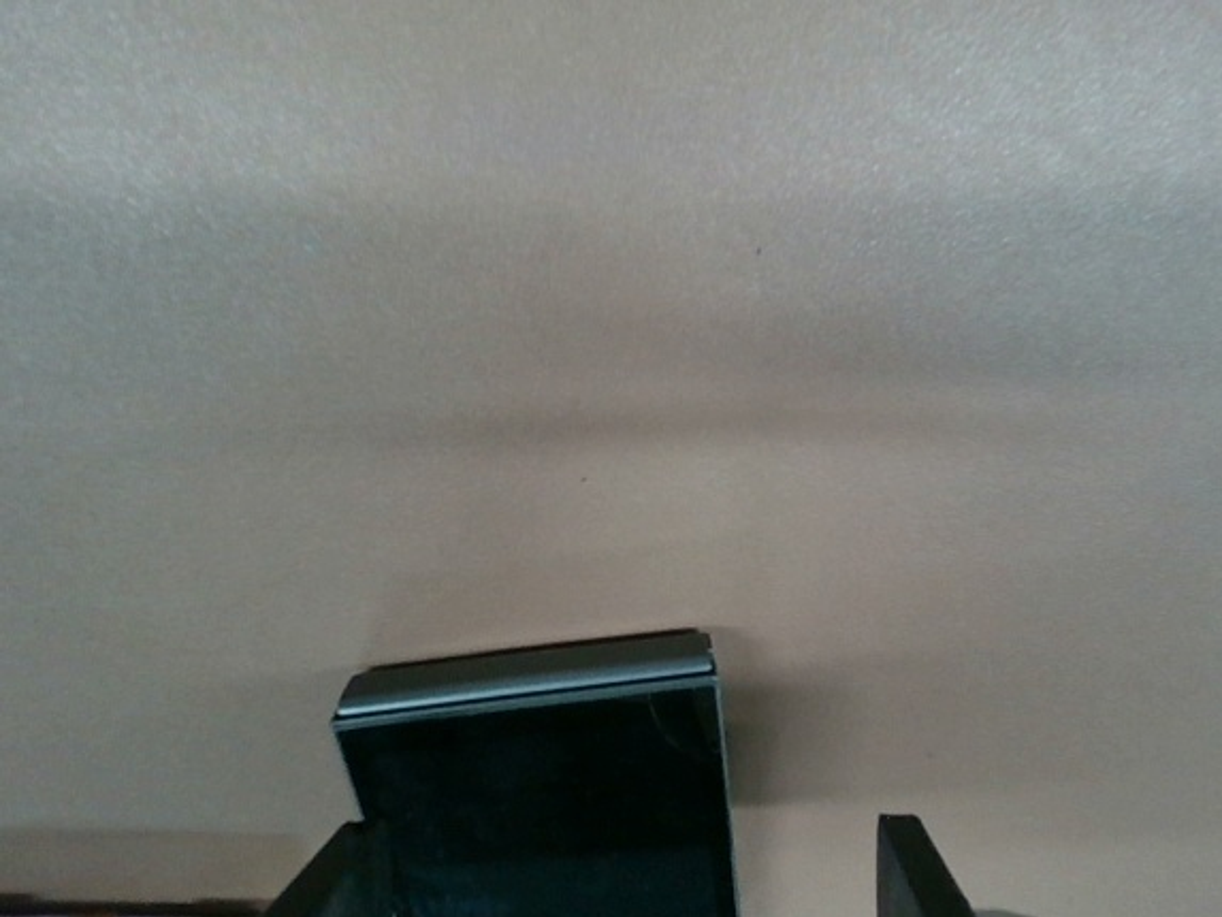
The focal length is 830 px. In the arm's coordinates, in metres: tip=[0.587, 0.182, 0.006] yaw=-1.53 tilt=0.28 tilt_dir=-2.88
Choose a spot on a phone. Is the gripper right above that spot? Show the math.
Phone: pixel (547, 790)
Where the gripper would land: (637, 826)
Offset right in the picture ≈ -0.018 m
Offset up in the picture ≈ 0.011 m
Picture right, in the arm's axes = (cos(yaw), sin(yaw)) = (cos(-1.53), sin(-1.53)) = (0.041, -0.999)
Picture up, in the arm's axes = (-sin(yaw), cos(yaw)) = (0.999, 0.041)
Move = offset right × picture right + offset up × picture up = -0.018 × (0.041, -0.999) + 0.011 × (0.999, 0.041) = (0.010, 0.018) m
New position = tip + move = (0.587, 0.182) + (0.010, 0.018) = (0.597, 0.200) m
Distance to move = √(0.010² + 0.018²) = 0.021 m
Lined up (within 0.02 m)? 0.021 ≥ 0.02, so no
